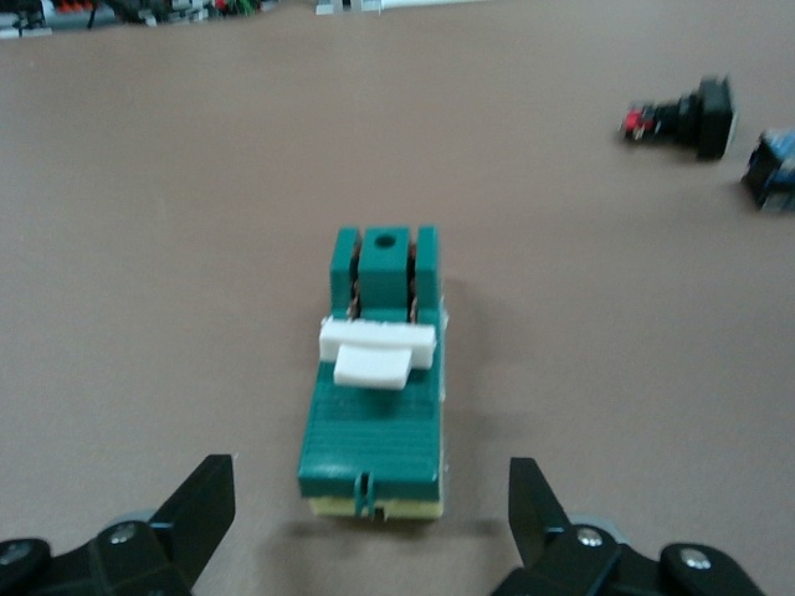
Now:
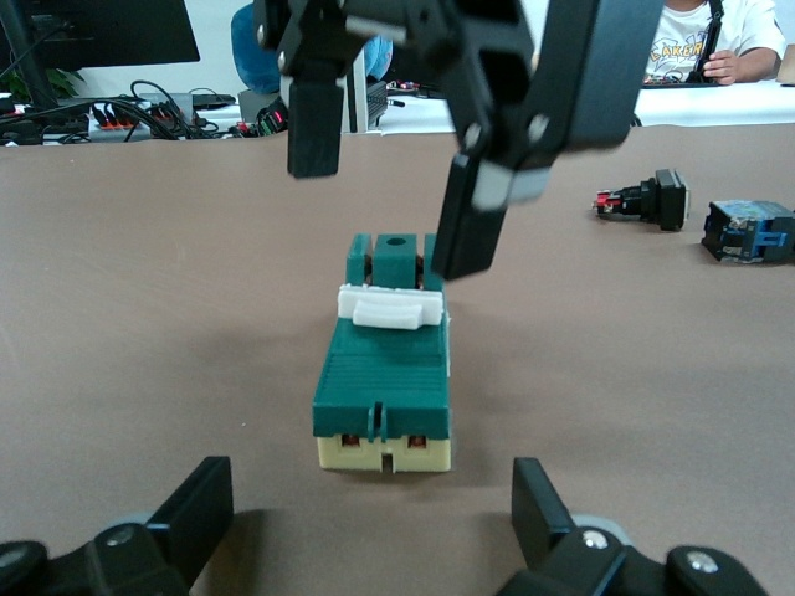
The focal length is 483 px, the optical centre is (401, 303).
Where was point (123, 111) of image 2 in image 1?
out of view
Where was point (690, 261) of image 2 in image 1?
[724, 210]
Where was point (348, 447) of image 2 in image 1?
[338, 503]
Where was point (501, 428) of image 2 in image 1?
[497, 459]
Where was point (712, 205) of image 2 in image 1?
[762, 139]
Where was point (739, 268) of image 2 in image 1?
[782, 222]
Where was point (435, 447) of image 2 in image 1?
[426, 504]
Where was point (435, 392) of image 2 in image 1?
[425, 459]
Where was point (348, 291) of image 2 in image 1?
[330, 329]
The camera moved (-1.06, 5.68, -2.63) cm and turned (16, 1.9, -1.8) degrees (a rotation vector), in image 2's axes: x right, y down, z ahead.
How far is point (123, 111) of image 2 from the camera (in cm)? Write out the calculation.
Match in image 1: out of view, so can't triangulate
Depth ≈ 80.2 cm
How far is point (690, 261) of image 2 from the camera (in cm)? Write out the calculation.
Match in image 1: (724, 210)
Lens distortion: small
Corrected for the turn = (724, 210) rotated by (-16, -1.9, 1.8) degrees = (698, 356)
Shift in y = 356 − 261 = 95 px
Pixels from centre = 356 − 303 = 53 px
Depth = (focal length × move down − pixels from centre × move ahead) ÷ shift = (483 × 5.68 − 53 × (-2.63)) ÷ 95 = (2743.44 − (-139.39)) ÷ 95 = 2882.83 ÷ 95 = 30.3 cm
